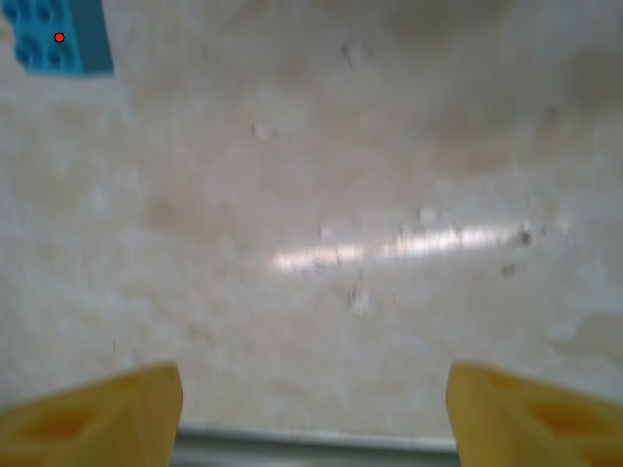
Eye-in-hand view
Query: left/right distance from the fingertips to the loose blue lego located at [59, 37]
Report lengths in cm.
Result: left: 10.5 centimeters
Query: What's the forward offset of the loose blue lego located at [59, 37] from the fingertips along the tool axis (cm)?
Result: 10.9 centimeters
